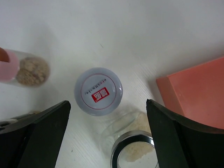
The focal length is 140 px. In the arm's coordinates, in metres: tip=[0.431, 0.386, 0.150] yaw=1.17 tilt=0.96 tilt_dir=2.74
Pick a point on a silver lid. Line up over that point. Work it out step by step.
Silver lid: pixel (98, 91)
Going straight down, the gripper lands at: (108, 102)
Offset right in the picture ≈ -0.011 m
Offset up in the picture ≈ 0.014 m
Picture right, in the arm's axes = (cos(yaw), sin(yaw)) = (cos(1.17), sin(1.17)) = (0.390, 0.921)
Picture up, in the arm's axes = (-sin(yaw), cos(yaw)) = (-0.921, 0.390)
Move = offset right × picture right + offset up × picture up = -0.011 × (0.390, 0.921) + 0.014 × (-0.921, 0.390) = (-0.017, -0.005) m
Target = tip + move = (0.431, 0.386) + (-0.017, -0.005) = (0.414, 0.381) m
Length of the move = √((-0.017)² + (-0.005)²) = 0.018 m
Lined up to begin with (within 0.02 m)? 0.018 < 0.02, so yes
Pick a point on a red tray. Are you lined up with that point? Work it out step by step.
Red tray: pixel (196, 91)
Going straight down, the gripper lands at: (108, 102)
Offset right in the picture ≈ 0.163 m
Offset up in the picture ≈ 0.015 m
Picture right, in the arm's axes = (cos(yaw), sin(yaw)) = (cos(1.17), sin(1.17)) = (0.390, 0.921)
Picture up, in the arm's axes = (-sin(yaw), cos(yaw)) = (-0.921, 0.390)
Move = offset right × picture right + offset up × picture up = 0.163 × (0.390, 0.921) + 0.015 × (-0.921, 0.390) = (0.050, 0.156) m
Target = tip + move = (0.431, 0.386) + (0.050, 0.156) = (0.481, 0.542) m
Length of the move = √(0.050² + 0.156²) = 0.164 m
Lined up (within 0.02 m)? 0.164 ≥ 0.02, so no
